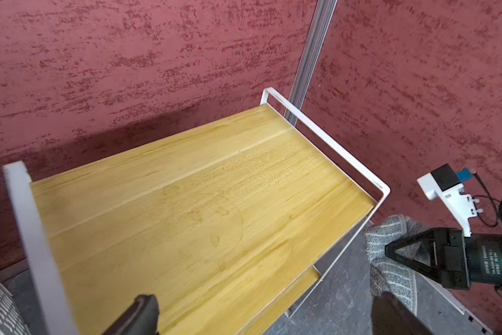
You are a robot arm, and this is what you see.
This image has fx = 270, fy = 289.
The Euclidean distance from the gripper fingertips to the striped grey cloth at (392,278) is 0.36 meters.
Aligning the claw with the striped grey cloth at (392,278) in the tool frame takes 0.18 meters to the right and 0.24 meters down.
